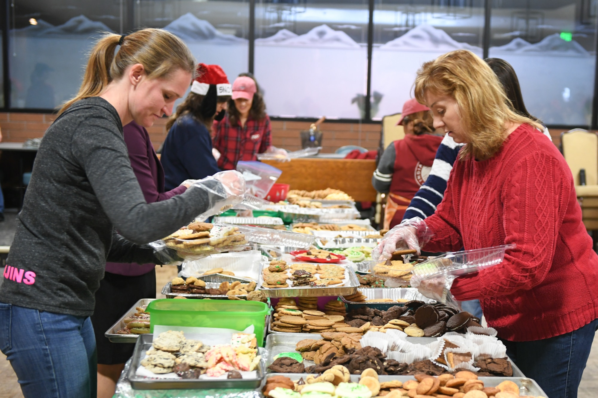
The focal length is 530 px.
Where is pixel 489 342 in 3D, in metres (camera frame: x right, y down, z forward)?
(0.51, 0.39, 1.44)

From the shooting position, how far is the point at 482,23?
8.00 metres

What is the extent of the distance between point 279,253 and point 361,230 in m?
0.85

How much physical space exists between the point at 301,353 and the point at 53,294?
68 centimetres

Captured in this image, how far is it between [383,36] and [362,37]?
318mm

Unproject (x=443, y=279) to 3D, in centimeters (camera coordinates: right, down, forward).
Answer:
(40, 22, 147)

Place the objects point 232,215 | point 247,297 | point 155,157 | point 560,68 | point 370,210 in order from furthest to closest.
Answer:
1. point 560,68
2. point 370,210
3. point 232,215
4. point 155,157
5. point 247,297

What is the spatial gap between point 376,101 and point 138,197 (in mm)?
7153

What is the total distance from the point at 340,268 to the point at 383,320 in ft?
1.15

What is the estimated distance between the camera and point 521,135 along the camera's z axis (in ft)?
4.73

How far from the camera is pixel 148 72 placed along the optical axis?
51.3 inches

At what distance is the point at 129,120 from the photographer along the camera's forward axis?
134cm

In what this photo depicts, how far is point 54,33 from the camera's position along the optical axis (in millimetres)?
7785

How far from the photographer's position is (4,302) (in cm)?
125

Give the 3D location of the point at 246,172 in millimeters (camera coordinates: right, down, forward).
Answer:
(-360, -185, 3660)

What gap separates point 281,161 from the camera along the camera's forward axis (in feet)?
16.1

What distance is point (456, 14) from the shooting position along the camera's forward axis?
8.05 meters

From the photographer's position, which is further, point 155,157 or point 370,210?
point 370,210

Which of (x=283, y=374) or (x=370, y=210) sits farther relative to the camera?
(x=370, y=210)

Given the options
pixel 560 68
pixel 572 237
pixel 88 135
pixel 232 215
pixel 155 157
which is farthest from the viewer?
pixel 560 68

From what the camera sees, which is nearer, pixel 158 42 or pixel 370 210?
pixel 158 42

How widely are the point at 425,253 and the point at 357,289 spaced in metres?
0.92

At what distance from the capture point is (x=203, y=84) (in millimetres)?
2914
